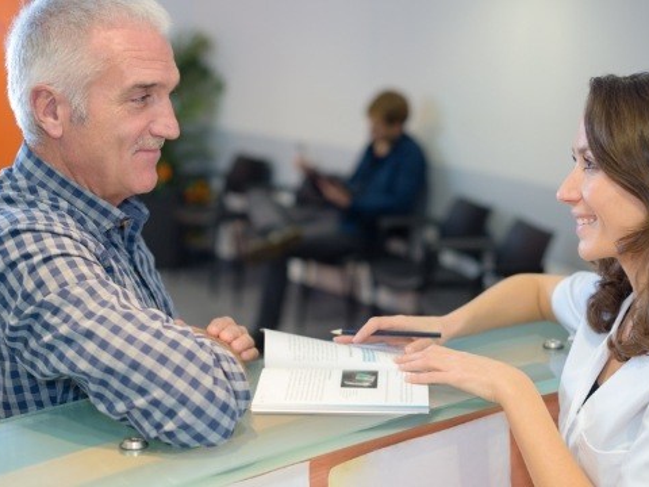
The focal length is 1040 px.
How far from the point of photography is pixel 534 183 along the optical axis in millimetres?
5432

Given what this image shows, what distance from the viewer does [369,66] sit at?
21.0 ft

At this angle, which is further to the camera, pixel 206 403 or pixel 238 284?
pixel 238 284

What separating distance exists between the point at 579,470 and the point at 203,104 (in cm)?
644

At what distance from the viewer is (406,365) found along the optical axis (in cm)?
174

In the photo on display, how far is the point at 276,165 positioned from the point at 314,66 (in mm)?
887

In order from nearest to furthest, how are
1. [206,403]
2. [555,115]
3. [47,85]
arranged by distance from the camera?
[206,403] → [47,85] → [555,115]

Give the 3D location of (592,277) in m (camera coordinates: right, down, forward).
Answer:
(0.55, 0.07, 2.12)

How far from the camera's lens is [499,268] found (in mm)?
5376

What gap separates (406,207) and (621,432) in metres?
4.28

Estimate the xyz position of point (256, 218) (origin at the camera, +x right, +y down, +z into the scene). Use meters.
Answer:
(-0.45, -0.17, 6.90)

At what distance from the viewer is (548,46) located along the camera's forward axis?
17.2 feet

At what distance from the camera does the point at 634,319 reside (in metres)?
1.68

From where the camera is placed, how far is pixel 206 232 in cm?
742

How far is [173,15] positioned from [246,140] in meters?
1.03

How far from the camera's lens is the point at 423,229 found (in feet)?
20.1

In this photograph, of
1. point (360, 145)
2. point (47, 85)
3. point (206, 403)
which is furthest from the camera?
point (360, 145)

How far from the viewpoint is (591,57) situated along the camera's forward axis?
501cm

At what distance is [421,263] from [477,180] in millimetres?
565

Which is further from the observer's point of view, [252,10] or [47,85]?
[252,10]

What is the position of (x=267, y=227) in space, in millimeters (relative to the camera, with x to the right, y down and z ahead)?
(-371, -100, 6712)

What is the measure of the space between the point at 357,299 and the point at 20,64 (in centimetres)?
494

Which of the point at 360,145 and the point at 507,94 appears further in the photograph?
the point at 360,145
